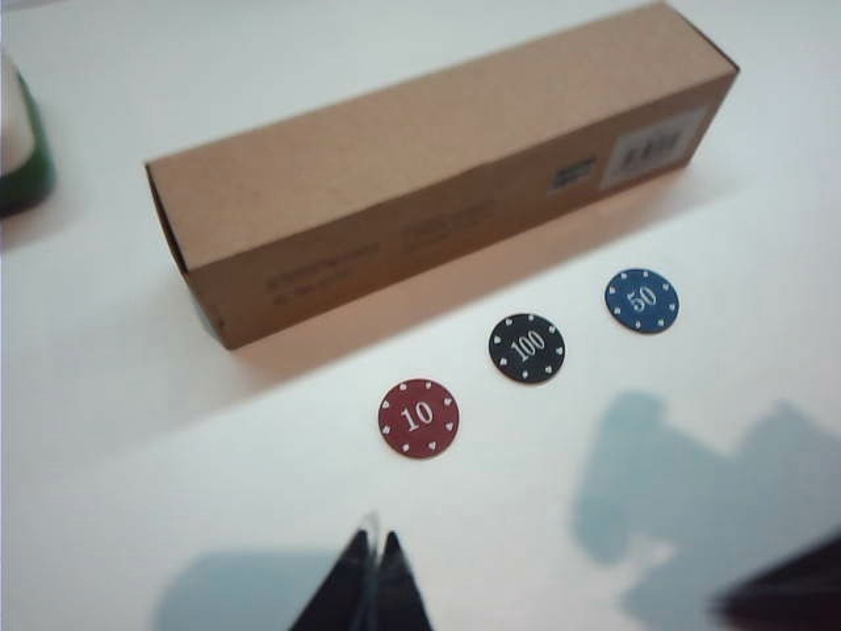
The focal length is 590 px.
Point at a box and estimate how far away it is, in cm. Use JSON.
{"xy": [296, 216], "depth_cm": 25.2}
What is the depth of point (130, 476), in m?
0.265
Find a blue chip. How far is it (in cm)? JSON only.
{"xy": [640, 299], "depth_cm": 31.8}
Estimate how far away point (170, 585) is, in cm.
24.5
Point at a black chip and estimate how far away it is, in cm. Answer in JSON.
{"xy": [527, 349], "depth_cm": 30.2}
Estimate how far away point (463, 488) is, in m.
0.269
